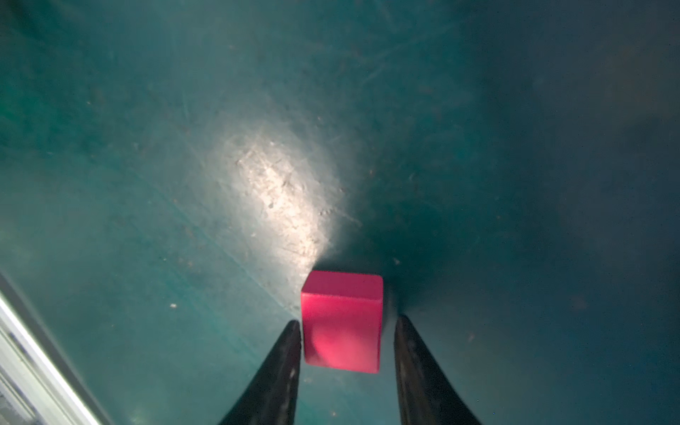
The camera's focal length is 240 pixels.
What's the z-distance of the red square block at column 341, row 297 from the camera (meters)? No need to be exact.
That's 0.09 m.
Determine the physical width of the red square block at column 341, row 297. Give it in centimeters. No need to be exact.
About 3 cm across.
